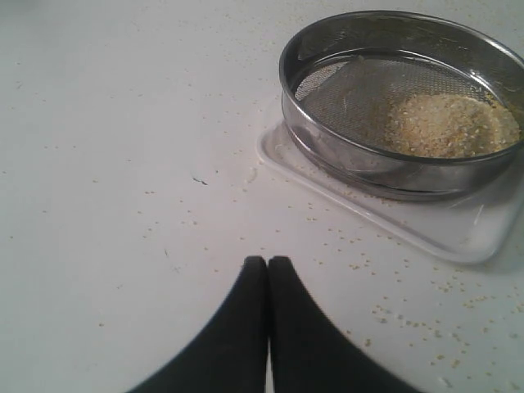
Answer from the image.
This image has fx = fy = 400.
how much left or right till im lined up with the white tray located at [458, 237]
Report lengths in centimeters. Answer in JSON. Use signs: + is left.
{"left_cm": -13.3}

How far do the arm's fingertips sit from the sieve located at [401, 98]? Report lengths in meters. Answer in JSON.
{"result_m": 0.305}

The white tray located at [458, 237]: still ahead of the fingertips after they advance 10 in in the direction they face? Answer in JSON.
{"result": false}

